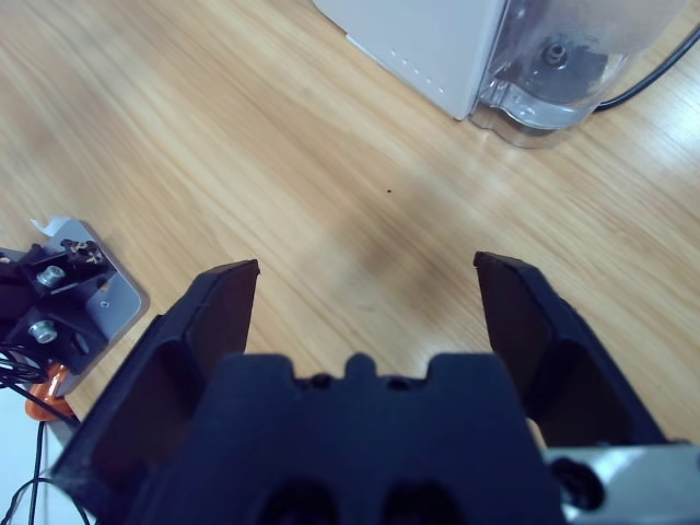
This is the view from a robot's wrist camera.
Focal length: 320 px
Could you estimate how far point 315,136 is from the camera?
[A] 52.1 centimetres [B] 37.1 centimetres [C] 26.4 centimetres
C
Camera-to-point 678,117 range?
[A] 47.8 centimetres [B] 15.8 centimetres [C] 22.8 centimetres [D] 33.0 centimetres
C
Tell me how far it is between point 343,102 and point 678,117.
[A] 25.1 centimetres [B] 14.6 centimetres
A
